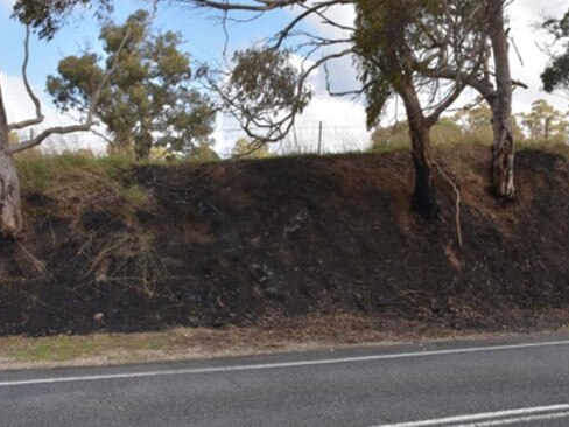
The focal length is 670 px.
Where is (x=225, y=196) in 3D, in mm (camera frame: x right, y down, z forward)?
(-1314, -377, 14825)

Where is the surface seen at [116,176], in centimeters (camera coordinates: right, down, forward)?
(-380, -83, 1489)

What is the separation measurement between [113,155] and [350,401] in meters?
10.8

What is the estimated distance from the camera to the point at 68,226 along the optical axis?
1305 centimetres

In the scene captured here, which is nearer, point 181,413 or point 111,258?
point 181,413

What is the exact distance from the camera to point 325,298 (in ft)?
41.0

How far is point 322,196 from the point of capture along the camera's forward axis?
49.6ft

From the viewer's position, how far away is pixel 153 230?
13.4m

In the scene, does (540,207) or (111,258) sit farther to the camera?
(540,207)

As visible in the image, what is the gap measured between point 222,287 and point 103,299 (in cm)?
216

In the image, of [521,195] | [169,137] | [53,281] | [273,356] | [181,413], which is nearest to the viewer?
[181,413]

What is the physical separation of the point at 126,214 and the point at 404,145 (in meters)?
7.69

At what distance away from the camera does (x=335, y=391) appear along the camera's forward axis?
6.69 m

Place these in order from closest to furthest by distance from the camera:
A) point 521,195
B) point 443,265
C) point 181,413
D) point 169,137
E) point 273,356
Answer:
point 181,413, point 273,356, point 443,265, point 521,195, point 169,137

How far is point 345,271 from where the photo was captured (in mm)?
13281

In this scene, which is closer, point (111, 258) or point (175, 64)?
point (111, 258)

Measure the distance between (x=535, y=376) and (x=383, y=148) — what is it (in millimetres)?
10578

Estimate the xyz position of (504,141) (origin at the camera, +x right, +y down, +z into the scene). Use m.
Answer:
(5.01, -1.64, 15.44)

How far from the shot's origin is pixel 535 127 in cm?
2755

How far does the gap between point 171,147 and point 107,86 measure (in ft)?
45.9

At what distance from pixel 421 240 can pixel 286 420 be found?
9.48 m

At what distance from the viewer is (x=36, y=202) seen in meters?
13.5

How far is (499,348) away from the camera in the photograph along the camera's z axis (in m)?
9.37
